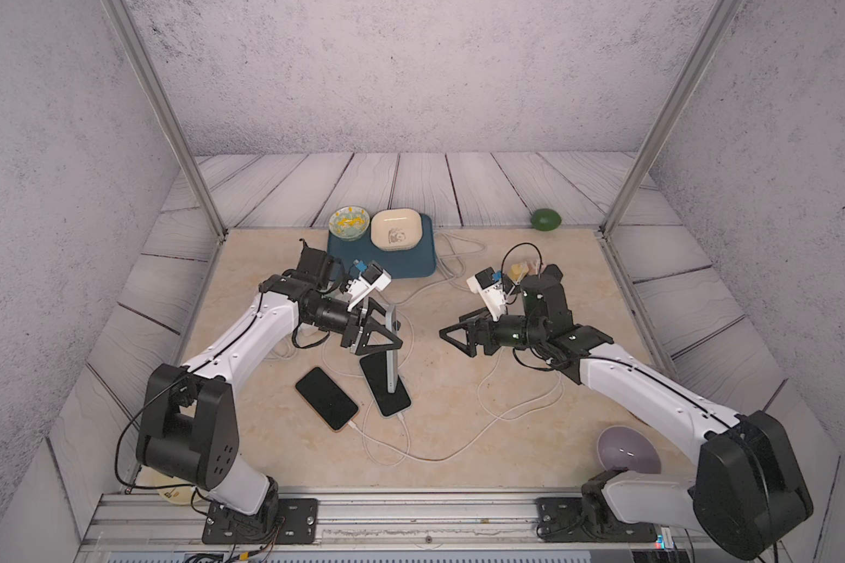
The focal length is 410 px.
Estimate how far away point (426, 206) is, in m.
1.210
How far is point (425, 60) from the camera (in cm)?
90.3
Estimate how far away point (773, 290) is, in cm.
73.6
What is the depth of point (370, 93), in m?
0.958
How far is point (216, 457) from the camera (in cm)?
44.8
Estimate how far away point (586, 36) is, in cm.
86.5
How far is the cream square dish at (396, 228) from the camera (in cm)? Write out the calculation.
Edge pixels: (396, 206), (396, 251)
Actual span ≈ 13.6 cm
Span in pixels = 251 − 206 = 45 px
Depth = focal length × actual span / span in pixels = 410 × 13.6 / 45 = 123.9 cm
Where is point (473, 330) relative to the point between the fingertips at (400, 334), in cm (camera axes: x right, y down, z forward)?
12.5, -1.4, -3.4
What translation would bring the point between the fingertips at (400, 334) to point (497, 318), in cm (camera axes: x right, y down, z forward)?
17.3, -3.0, -0.9
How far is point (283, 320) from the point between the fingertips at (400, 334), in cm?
23.4
